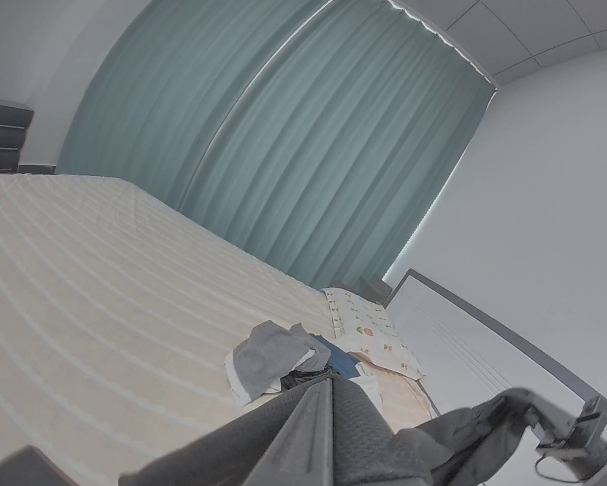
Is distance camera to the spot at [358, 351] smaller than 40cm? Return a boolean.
False

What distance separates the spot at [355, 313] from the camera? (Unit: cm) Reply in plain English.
Along the camera's viewing axis, the spot at [355, 313] is 102.6cm out.

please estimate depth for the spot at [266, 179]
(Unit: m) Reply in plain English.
The spot at [266, 179] is at a depth of 1.623m.

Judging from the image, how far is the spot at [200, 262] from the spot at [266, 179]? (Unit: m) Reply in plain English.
Straight-line distance, the spot at [200, 262] to the spot at [266, 179]: 0.934m.

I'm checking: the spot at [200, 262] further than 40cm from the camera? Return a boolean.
True

